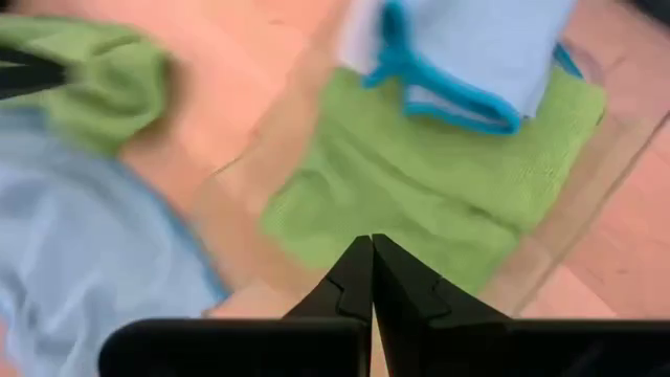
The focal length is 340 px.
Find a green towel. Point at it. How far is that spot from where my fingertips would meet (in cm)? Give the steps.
Where the fingertips would meet: at (369, 248), depth ≈ 10.9 cm
Green towel: at (410, 178), depth ≈ 20.8 cm
Ahead = object depth - fingertip depth = 20.8 - 10.9 = 9.9 cm
Right of the fingertips ≈ 3.5 cm
Down from the fingertips ≈ -2.6 cm
Straight-line distance = sqrt(ahead^2 + right^2 + down^2) = sqrt(9.9^2 + 3.5^2 + (-2.6)^2) = 10.8 cm
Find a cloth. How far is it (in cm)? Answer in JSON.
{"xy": [106, 266], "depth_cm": 30.1}
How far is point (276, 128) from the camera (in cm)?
28.2
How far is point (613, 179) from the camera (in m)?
0.222
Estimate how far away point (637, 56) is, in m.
0.220
